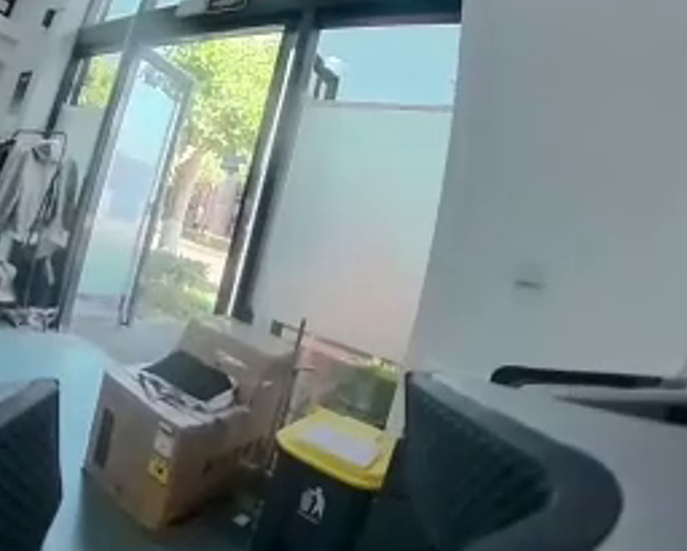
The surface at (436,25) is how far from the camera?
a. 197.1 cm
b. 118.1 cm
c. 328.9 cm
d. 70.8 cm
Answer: a
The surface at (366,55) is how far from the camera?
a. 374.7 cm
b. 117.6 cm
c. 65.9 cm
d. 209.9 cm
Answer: d
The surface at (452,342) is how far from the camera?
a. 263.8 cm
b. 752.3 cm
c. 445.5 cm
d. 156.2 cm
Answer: d
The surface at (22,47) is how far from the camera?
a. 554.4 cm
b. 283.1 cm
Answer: b
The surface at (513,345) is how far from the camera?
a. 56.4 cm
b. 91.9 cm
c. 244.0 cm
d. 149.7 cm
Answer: d
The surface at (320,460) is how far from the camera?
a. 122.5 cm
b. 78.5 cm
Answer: a
